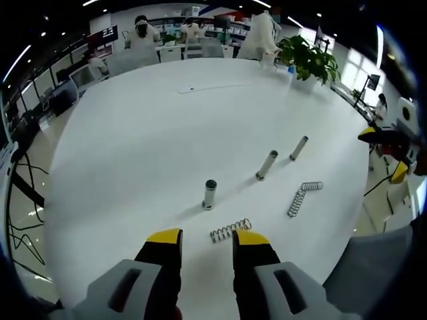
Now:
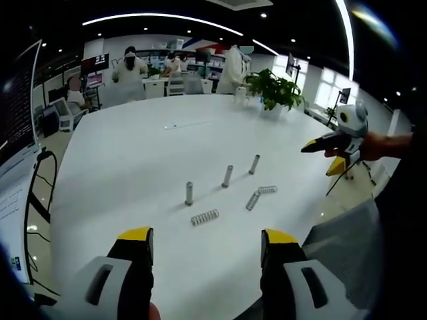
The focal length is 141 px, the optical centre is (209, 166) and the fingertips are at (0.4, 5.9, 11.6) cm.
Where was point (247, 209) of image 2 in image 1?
[288, 216]
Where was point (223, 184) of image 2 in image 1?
[258, 175]
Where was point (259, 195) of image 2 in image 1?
[303, 195]
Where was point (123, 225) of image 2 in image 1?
[128, 230]
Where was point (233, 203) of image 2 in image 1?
[270, 206]
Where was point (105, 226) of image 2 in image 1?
[105, 231]
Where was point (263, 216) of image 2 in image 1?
[307, 227]
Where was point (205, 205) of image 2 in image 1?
[231, 210]
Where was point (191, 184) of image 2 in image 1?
[214, 184]
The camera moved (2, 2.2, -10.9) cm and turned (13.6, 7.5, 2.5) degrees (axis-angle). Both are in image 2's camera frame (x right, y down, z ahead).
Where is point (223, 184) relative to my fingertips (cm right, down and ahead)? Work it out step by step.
Same point in image 1: (258, 175)
Lens distortion: small
Without the rotation = (258, 175) rotated by (-13.6, -7.5, -2.5) degrees = (241, 207)
Disparity in y = 207 - 184 = 23 px
Pixels from centre = 207 - 166 = 41 px
Depth = (focal length × move down - pixels from centre × move ahead) / disparity = (141 × 2.2 - 41 × (-10.9)) / 23 = (310.2 - (-446.9)) / 23 = 757.1 / 23 = 32.9 cm
Right of the camera = (x - centre x) × depth / focal length = (223 - 209) × 32.9 / 141 = 3.3 cm
Down from the camera = (y - centre y) × depth / focal length = (184 - 166) × 32.9 / 141 = 4.2 cm
From the fingertips = (right, down, depth) - fingertips = (3.3, 4.2, 32.9) - (0.4, 5.9, 11.6) = (2.9, -1.7, 21.3) cm
Is that point where the fingertips would close? no
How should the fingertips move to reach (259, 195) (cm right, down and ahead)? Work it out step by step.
Same point in image 1: (303, 195)
Lens distortion: significant, but it mostly cancels in the depth
Without the rotation = (303, 195) rotated by (-13.6, -7.5, -2.5) degrees = (286, 225)
Disparity in y = 225 - 195 = 30 px
Pixels from centre = 225 - 166 = 59 px
Depth = (focal length × move down - pixels from centre × move ahead) / disparity = (141 × 2.2 - 59 × (-10.9)) / 30 = (310.2 - (-643.1)) / 30 = 953.3 / 30 = 31.8 cm
Right of the camera ≈ 11.8 cm
Down from the camera ≈ 7.0 cm
From the fingertips = (right, down, depth) - fingertips = (11.8, 7.0, 31.8) - (0.4, 5.9, 11.6) = (11.4, 1.1, 20.2) cm
Is that point where the fingertips would close? no
